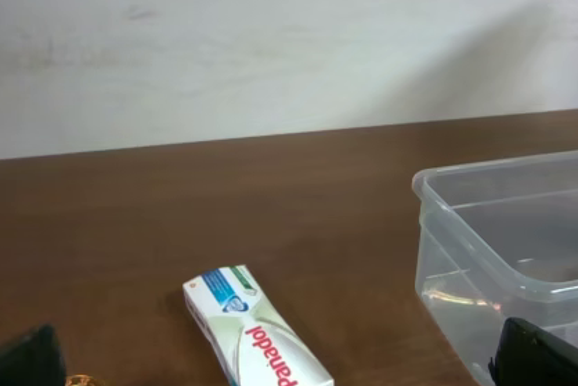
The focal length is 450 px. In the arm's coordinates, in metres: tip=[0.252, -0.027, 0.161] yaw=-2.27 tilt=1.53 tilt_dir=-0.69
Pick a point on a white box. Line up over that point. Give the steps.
White box: pixel (280, 379)
Going straight down, the gripper lands: below the image
Error right in the image ~ -0.003 m
Error up in the image ~ 0.106 m
Image right, in the arm's axes = (cos(yaw), sin(yaw)) = (cos(-2.27), sin(-2.27)) = (-0.644, -0.765)
Image up, in the arm's axes = (-sin(yaw), cos(yaw)) = (0.765, -0.644)
Move = error right * image right + error up * image up = -0.003 * (-0.644, -0.765) + 0.106 * (0.765, -0.644) = (0.083, -0.066) m
Target = tip + move = (0.252, -0.027) + (0.083, -0.066) = (0.335, -0.093) m
Length of the move = sqrt(0.083**2 + (-0.066)**2) = 0.106 m
Lined up to begin with (within 0.02 m)? 0.106 >= 0.02, so no
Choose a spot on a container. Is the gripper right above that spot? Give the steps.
Container: pixel (533, 219)
Going straight down, the gripper lands: below the image
Error right in the image ~ 0.201 m
Error up in the image ~ 0.238 m
Image right, in the arm's axes = (cos(yaw), sin(yaw)) = (cos(-2.27), sin(-2.27)) = (-0.644, -0.765)
Image up, in the arm's axes = (-sin(yaw), cos(yaw)) = (0.765, -0.644)
Move = error right * image right + error up * image up = 0.201 * (-0.644, -0.765) + 0.238 * (0.765, -0.644) = (0.053, -0.307) m
Target = tip + move = (0.252, -0.027) + (0.053, -0.307) = (0.305, -0.334) m
Length of the move = sqrt(0.053**2 + (-0.307)**2) = 0.312 m
Lined up (within 0.02 m)? 0.312 >= 0.02, so no
